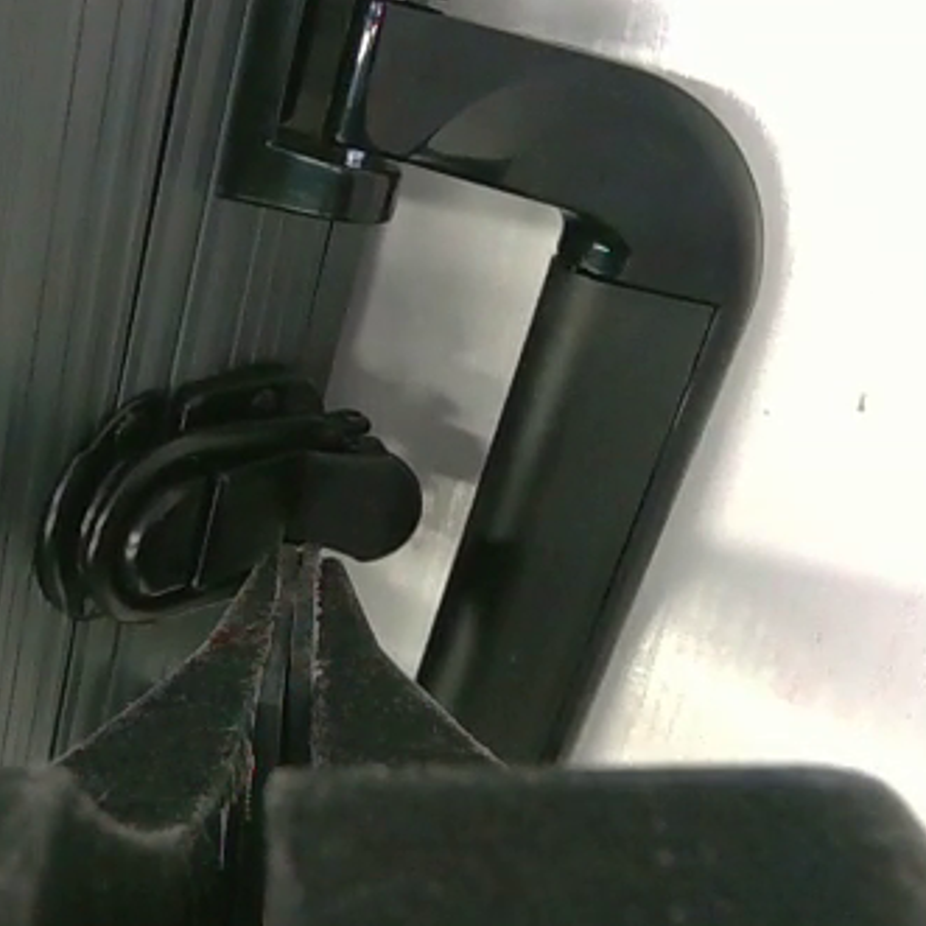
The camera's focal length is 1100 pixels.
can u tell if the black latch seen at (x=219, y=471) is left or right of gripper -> Left.
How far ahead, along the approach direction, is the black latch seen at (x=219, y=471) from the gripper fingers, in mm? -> 17 mm.
